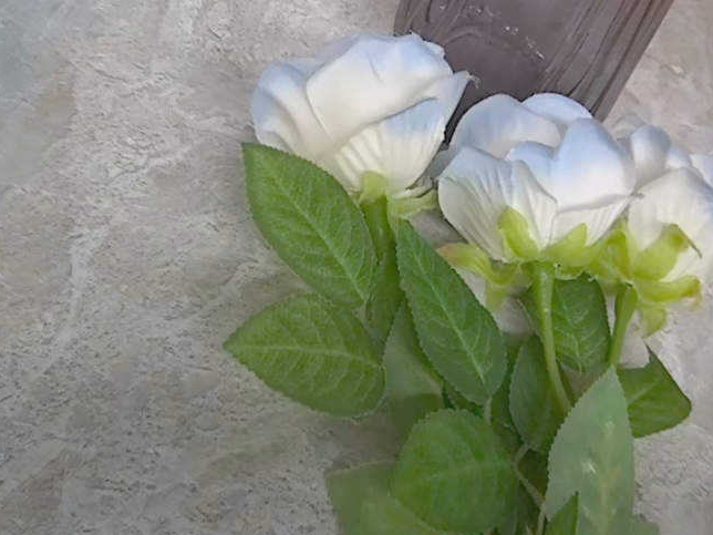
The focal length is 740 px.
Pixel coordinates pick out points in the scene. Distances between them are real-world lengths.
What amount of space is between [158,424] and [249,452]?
0.028 m

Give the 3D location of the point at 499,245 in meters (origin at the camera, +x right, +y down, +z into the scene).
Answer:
(0.051, -0.008, 0.257)

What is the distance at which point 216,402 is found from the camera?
24.1 centimetres

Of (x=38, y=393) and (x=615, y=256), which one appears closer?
(x=38, y=393)

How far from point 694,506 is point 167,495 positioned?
0.184 meters

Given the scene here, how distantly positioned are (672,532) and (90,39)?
272mm

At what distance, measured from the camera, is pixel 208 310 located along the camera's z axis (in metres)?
0.253

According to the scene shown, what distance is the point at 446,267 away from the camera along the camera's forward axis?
0.257m

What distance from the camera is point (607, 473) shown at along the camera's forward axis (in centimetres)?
23.2

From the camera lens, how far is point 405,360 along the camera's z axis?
24.6 centimetres

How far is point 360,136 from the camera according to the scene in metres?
0.239

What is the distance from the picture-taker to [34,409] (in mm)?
227

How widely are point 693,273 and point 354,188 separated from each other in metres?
0.131

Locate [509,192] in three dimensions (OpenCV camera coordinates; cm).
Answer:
(5.2, -2.4, 24.3)

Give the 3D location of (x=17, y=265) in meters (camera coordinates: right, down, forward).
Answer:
(-0.102, -0.002, 0.243)

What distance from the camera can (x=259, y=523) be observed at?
0.755 feet

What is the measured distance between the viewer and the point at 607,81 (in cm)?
27.8

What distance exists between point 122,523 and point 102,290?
0.215ft

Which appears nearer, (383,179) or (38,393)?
(38,393)
